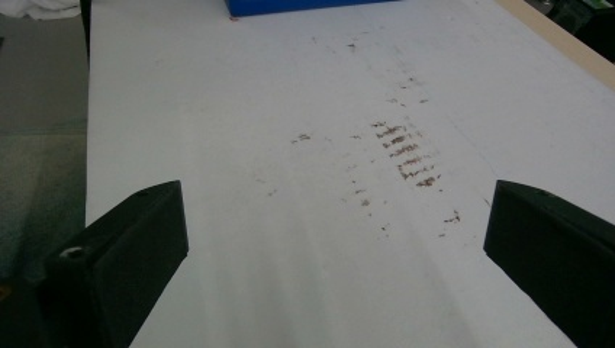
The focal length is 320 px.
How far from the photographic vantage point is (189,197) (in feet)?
0.722

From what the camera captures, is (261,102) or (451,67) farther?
(451,67)

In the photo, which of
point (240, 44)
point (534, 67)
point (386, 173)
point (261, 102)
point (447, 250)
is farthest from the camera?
point (534, 67)

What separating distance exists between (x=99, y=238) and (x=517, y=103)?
35.8 centimetres

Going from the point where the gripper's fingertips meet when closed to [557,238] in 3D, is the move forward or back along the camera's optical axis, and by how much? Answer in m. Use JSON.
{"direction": "back", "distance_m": 0.041}

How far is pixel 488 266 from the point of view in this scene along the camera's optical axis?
21.0cm

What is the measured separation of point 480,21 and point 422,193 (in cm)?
29.2

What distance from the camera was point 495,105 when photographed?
0.304 metres

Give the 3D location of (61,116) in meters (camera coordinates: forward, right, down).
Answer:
(1.100, -0.863, -0.200)

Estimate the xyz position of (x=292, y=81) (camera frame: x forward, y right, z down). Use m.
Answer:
(0.299, -0.014, -0.087)

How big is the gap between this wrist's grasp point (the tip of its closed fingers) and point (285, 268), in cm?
10.3

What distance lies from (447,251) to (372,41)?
0.795ft

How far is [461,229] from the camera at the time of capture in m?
0.223

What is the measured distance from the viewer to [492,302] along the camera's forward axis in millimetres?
196

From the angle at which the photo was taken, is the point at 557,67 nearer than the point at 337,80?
No

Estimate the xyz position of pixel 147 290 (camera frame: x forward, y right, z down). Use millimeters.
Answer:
(73, -37, 27)

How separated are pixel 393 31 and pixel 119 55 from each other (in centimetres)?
29.2

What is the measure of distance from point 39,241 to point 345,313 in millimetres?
359

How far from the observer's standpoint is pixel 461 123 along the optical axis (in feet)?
0.936

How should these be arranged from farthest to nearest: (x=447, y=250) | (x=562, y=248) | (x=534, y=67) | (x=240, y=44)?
(x=534, y=67) → (x=240, y=44) → (x=447, y=250) → (x=562, y=248)

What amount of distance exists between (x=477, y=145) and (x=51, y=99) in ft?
4.625

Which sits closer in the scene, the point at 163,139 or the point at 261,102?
the point at 163,139

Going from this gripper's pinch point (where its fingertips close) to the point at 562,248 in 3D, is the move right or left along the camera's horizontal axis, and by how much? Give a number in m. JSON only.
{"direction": "right", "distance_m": 0.049}

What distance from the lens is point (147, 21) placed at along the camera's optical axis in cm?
33.6

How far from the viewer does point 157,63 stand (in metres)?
0.298

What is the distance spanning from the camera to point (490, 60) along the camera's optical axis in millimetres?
347

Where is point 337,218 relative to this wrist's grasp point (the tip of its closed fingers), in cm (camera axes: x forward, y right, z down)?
(10.8, 1.2, 2.5)
